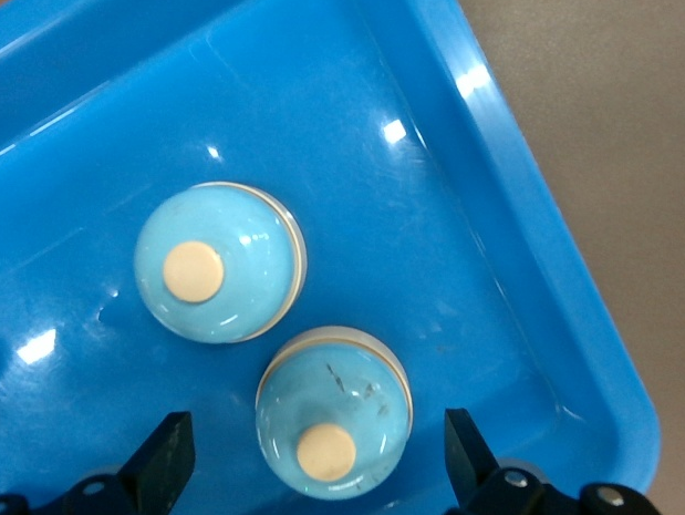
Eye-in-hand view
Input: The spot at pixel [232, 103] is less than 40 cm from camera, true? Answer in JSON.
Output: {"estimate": true}
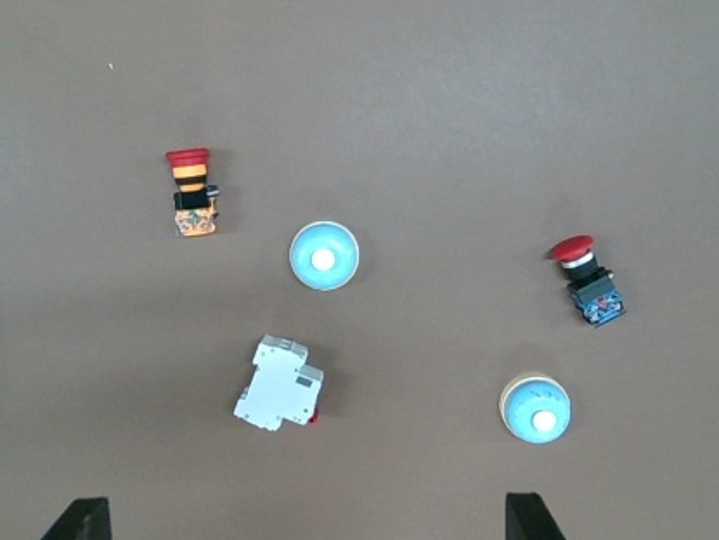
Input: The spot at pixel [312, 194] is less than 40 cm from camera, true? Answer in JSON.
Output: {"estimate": false}
